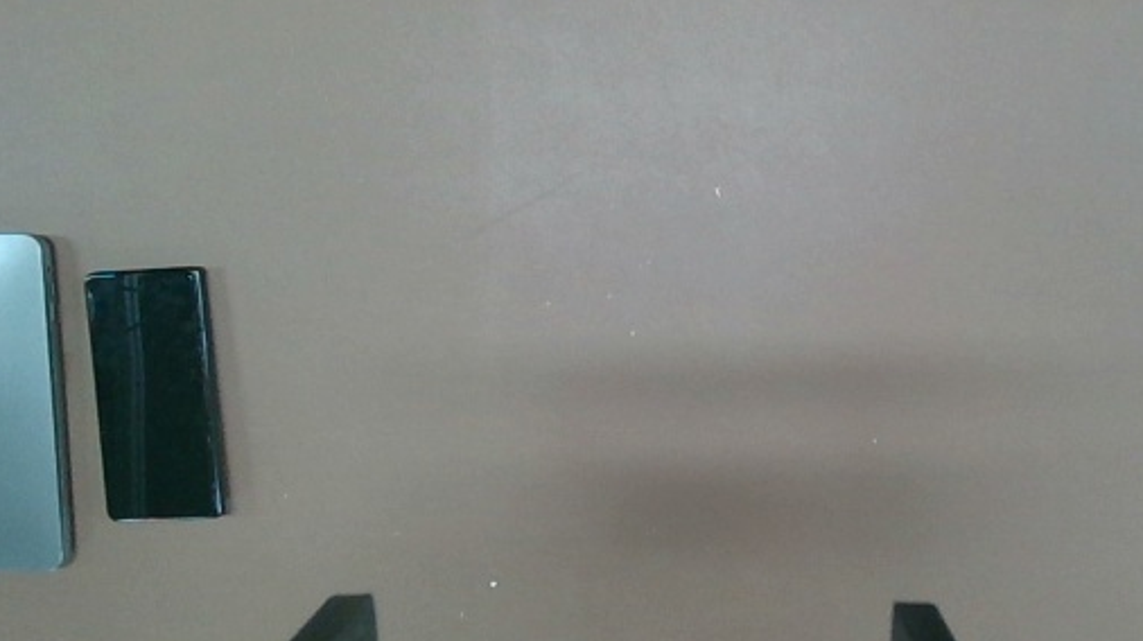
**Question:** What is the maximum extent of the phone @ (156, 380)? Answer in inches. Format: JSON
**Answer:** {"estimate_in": 6.1}

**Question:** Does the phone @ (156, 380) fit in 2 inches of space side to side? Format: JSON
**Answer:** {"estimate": false}

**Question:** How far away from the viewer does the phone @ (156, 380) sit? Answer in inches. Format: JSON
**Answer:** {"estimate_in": 21.1}

